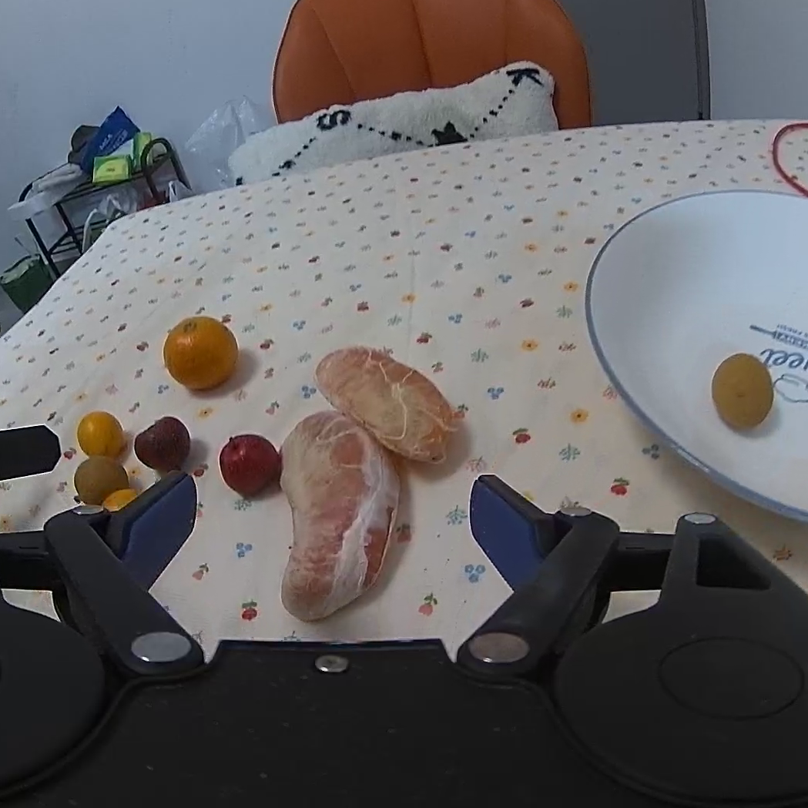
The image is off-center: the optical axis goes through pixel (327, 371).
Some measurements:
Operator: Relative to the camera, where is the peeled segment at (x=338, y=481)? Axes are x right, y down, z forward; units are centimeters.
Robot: [0.2, 5.0, 20.5]
